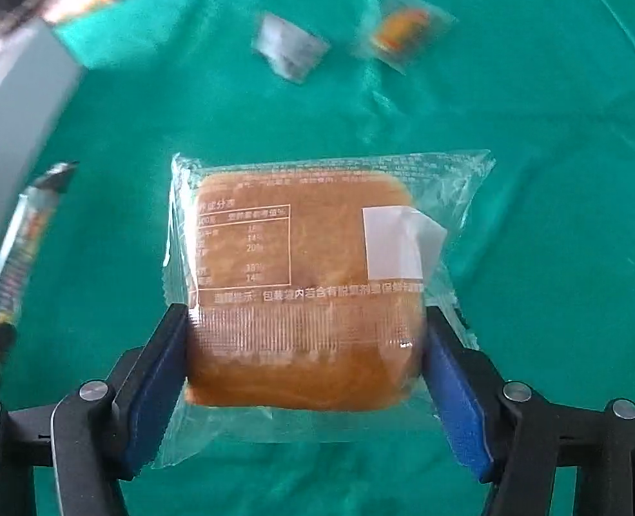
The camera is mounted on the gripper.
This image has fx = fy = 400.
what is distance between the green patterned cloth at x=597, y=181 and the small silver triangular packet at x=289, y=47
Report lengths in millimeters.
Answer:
About 258 mm, straight-line.
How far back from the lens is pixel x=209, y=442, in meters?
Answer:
Maybe 0.194 m.
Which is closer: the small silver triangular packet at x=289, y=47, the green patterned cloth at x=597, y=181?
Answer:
The green patterned cloth is in front.
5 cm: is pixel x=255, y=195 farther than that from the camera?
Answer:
yes
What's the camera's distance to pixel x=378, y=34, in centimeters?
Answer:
About 28.4 cm.
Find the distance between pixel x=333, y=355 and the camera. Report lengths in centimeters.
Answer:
Close to 9.8 cm.
